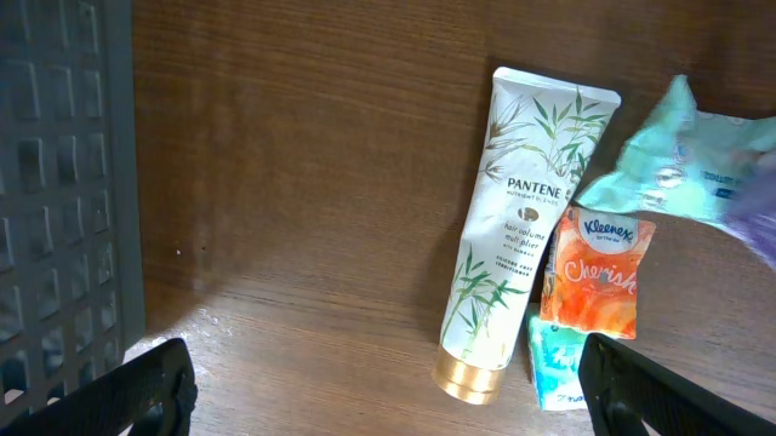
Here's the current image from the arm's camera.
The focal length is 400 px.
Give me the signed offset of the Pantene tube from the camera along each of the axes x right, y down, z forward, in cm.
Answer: (9.7, -6.3, 23.4)
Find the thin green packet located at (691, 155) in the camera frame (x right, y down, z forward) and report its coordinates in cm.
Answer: (16.4, -3.4, 21.0)
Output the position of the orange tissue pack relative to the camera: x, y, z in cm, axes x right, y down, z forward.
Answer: (13.0, 1.3, 23.8)
